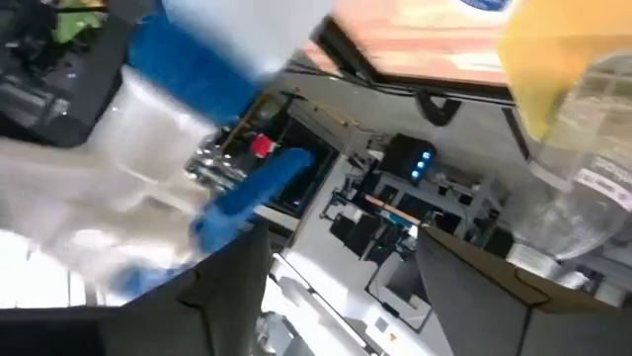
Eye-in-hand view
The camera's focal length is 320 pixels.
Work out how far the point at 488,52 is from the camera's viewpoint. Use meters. Around 0.388 m.
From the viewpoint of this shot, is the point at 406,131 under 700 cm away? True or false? true
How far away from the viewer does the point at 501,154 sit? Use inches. Roughly 109.3 in.
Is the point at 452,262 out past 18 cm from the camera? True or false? false
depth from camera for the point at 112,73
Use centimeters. I'd say 38.1 cm.
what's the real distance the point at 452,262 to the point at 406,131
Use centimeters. It comes to 363.4 cm.
